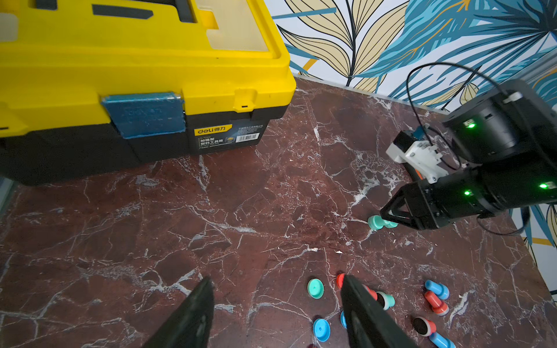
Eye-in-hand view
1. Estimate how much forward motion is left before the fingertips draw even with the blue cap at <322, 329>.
Around 10.5 cm to go.
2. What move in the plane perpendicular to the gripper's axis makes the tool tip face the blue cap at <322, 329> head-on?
6.8 cm to the right and 25.0 cm down, then it's aligned.
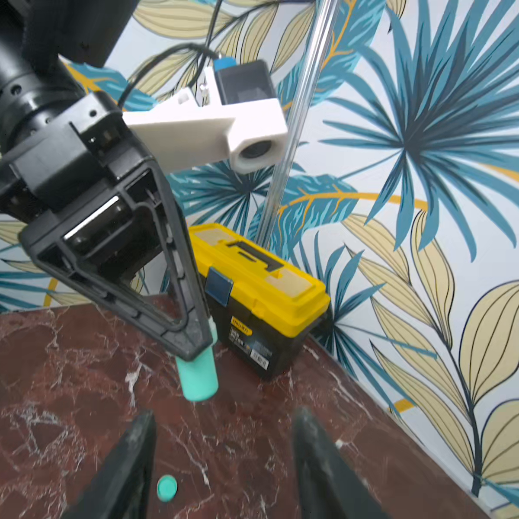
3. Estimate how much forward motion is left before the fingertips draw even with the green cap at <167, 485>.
Around 16.0 cm to go.
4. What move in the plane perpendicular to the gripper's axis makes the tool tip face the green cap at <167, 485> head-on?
7.7 cm to the left and 34.8 cm down, then it's aligned.
